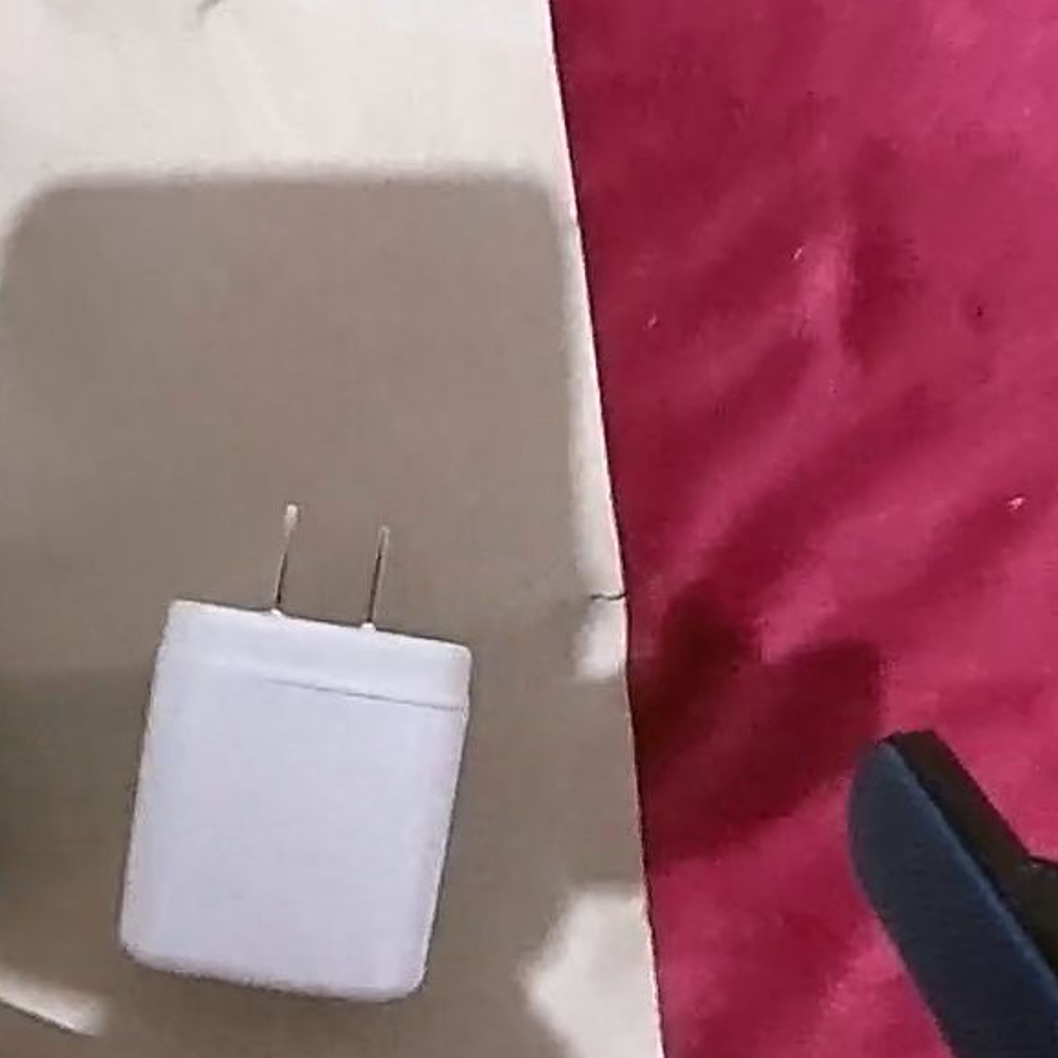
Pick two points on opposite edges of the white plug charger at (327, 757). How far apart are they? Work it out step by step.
Real span: about 4.2 cm
Edge pixels: (146, 729), (459, 779)
Apparent span = sqrt((459 - 146)^2 + (779 - 729)^2) = 317 px
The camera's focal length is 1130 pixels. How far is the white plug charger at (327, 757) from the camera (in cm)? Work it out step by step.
Depth = focal length * real span / apparent span = 1130 * 4.2 / 317 = 15.0 cm
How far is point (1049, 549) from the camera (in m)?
0.190
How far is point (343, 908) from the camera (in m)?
0.138
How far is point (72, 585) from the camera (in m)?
0.167
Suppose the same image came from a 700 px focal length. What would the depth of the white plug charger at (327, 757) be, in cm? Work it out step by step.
Depth = focal length * real span / apparent span = 700 * 4.2 / 317 = 9.3 cm
